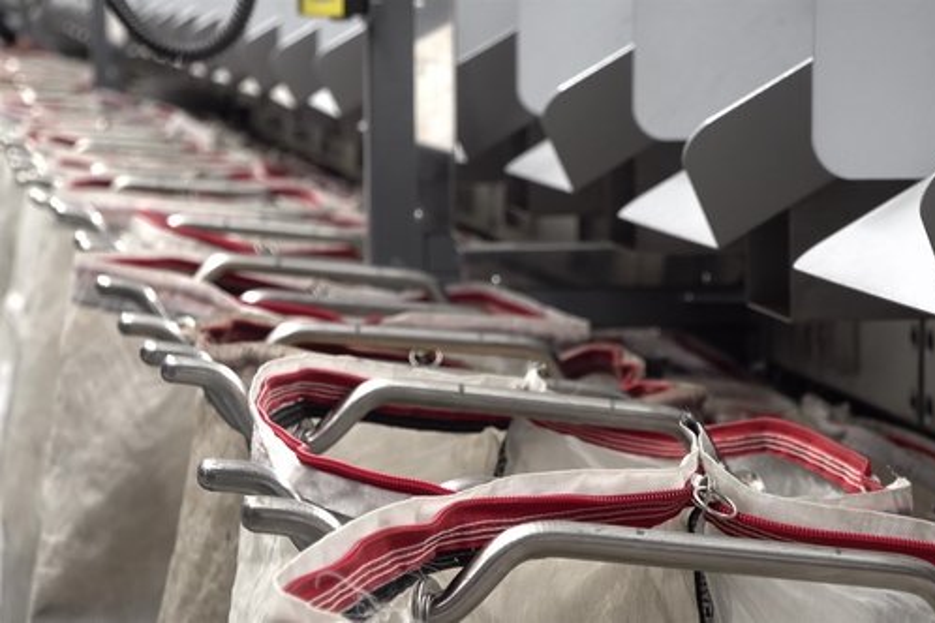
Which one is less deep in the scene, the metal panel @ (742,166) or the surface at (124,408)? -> The metal panel @ (742,166) sits closer.
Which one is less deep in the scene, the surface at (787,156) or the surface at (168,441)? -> The surface at (787,156) sits closer.
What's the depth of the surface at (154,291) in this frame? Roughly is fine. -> I'd estimate 3.3m.
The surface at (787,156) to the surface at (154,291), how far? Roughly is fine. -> The distance is about 1.0m.
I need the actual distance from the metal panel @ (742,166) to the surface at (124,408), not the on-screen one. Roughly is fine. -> 1.0m or so.
